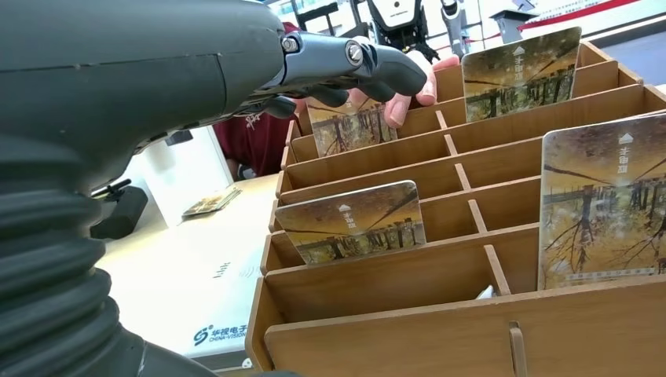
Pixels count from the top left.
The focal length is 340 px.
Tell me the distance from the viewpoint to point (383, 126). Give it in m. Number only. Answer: 0.181
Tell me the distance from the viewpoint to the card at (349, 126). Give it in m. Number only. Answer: 0.183
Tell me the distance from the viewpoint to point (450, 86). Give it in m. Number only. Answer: 0.198
